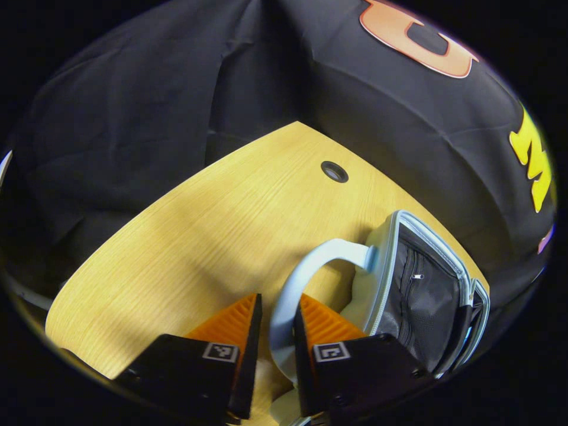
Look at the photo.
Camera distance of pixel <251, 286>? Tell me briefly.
About 0.133 metres.
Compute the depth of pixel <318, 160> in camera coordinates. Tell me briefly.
0.274 metres or so.
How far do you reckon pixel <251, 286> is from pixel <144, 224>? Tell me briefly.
0.103 metres or so.
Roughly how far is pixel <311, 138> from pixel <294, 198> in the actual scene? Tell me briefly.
The distance is about 0.186 metres.
